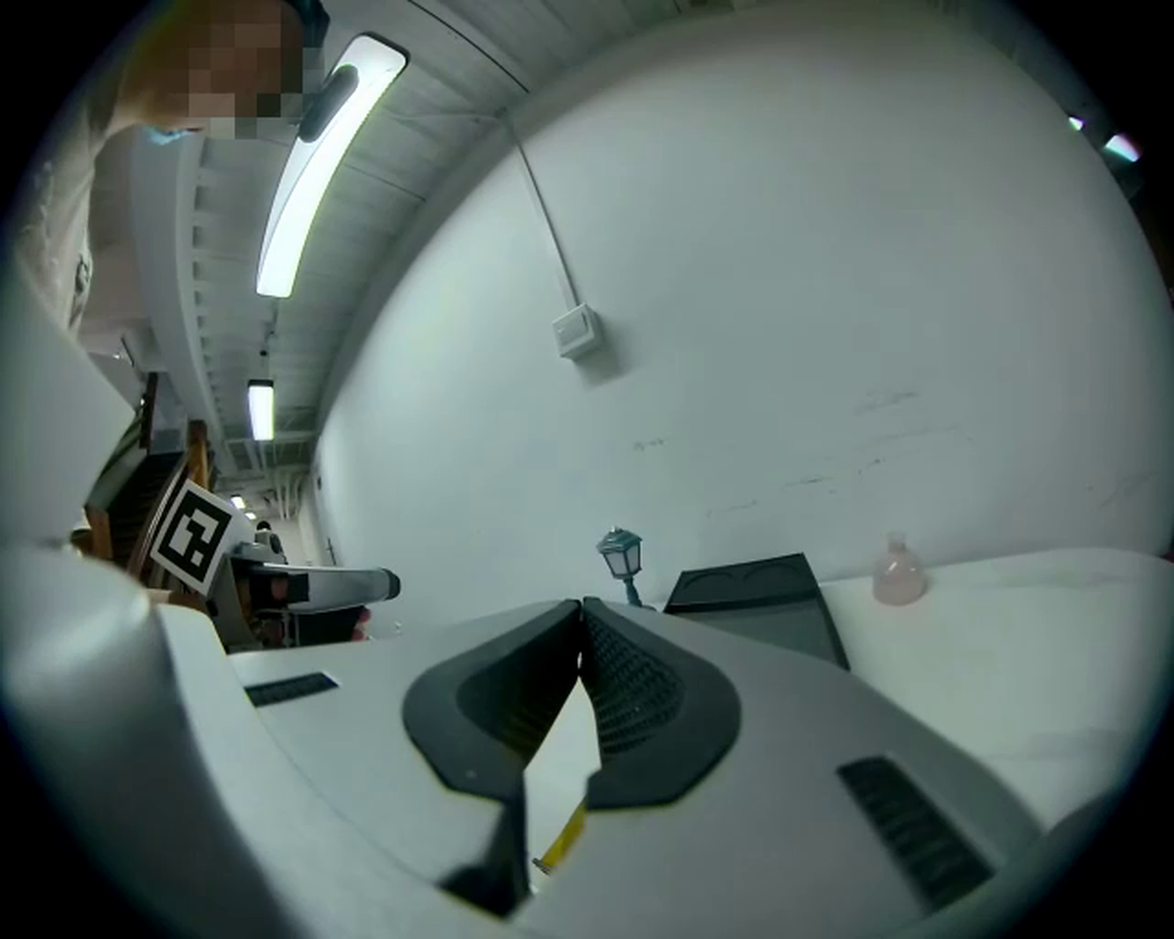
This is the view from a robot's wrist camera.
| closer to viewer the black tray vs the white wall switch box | black tray |
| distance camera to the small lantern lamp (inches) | 17.2 |
